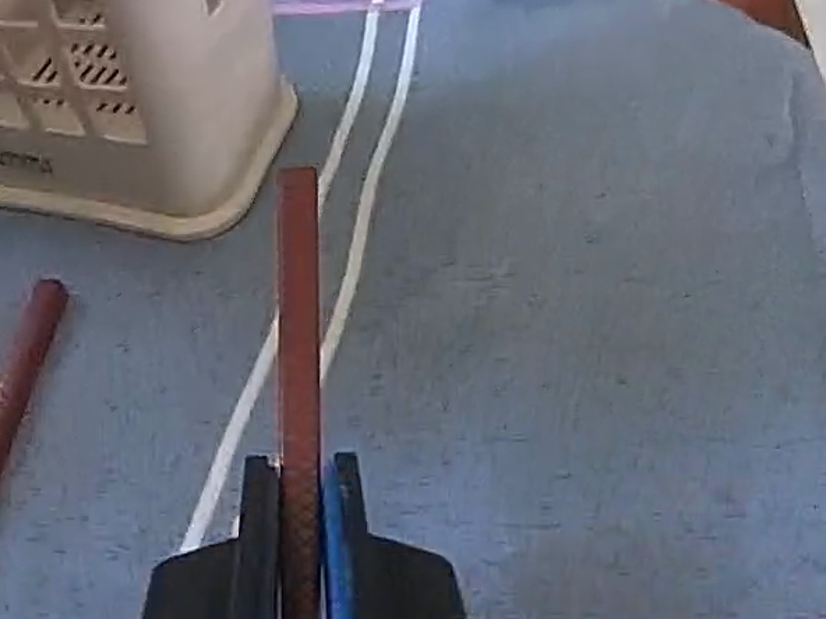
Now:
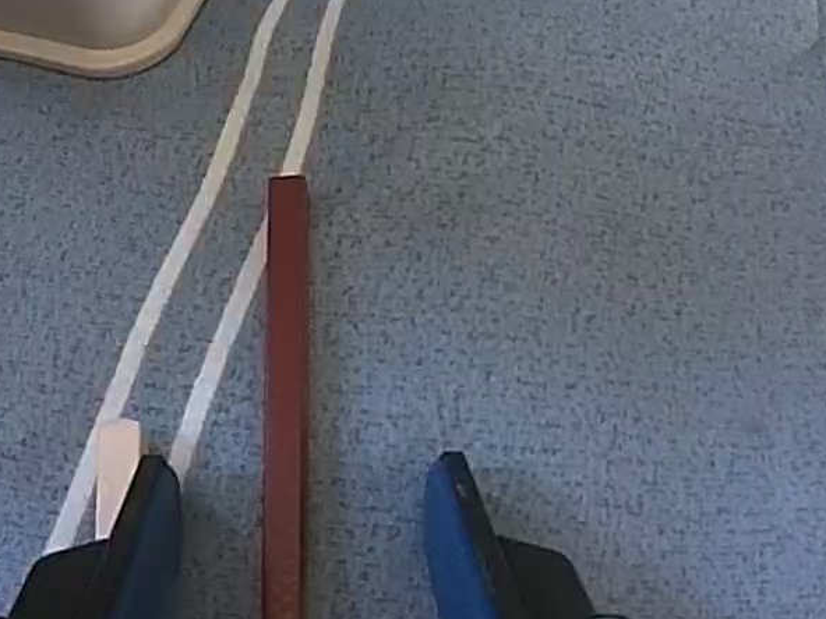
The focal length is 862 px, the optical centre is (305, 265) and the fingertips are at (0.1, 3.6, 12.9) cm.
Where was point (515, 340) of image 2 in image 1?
[521, 441]
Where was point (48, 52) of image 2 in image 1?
[141, 221]
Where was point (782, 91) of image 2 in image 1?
[756, 204]
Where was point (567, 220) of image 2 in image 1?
[564, 338]
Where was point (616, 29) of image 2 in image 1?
[606, 169]
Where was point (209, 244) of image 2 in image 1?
[278, 374]
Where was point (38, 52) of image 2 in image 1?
[133, 221]
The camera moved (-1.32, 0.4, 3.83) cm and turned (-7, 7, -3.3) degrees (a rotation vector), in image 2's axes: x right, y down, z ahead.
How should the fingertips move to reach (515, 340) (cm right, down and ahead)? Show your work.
Match in image 1: (521, 441)
Lens distortion: small
Without the rotation = (521, 441) rotated by (7, -7, 3.3) degrees = (402, 339)
Disparity in x = 402 − 515 = -113 px
Pixels from centre = 402 − 305 = 97 px
Depth = (focal length × move right − pixels from centre × move ahead) / disparity = (862 × (-1.32) − 97 × 3.83) / (-113) = (-1137.84 − 371.51) / (-113) = -1509.35 / (-113) = 13.4 cm
Right of the camera = (x − centre x) × depth / focal length = (515 − 305) × 13.4 / 862 = 3.3 cm
Down from the camera = (y − centre y) × depth / focal length = (340 − 265) × 13.4 / 862 = 1.2 cm
From the fingertips = (right, down, depth) − fingertips = (3.3, 1.2, 13.4) − (0.1, 3.6, 12.9) = (3.2, -2.4, 0.5) cm
Would closing now pinch that exact spot? no
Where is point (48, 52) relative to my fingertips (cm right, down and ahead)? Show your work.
Match in image 1: (141, 221)
Lens distortion: too large to triangulate
Depth ≈ 17.3 cm
Right of the camera ≈ -5.4 cm
Down from the camera ≈ -4.5 cm
From the fingertips = (right, down, depth) − fingertips = (-5.4, -4.5, 17.3) − (0.1, 3.6, 12.9) = (-5.5, -8.1, 4.4) cm
Would closing now pinch that exact spot? no
